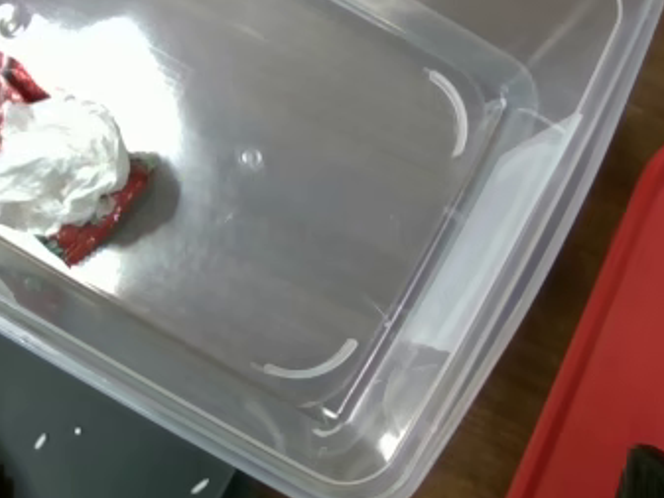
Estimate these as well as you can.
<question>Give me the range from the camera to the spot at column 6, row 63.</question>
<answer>roughly 24.7 centimetres</answer>
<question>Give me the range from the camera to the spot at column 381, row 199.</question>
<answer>roughly 27.3 centimetres</answer>
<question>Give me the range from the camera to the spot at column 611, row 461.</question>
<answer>roughly 26.5 centimetres</answer>
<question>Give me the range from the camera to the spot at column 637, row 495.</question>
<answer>roughly 9.1 centimetres</answer>
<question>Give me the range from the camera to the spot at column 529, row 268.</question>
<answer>roughly 17.3 centimetres</answer>
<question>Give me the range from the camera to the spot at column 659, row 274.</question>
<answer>roughly 27.7 centimetres</answer>
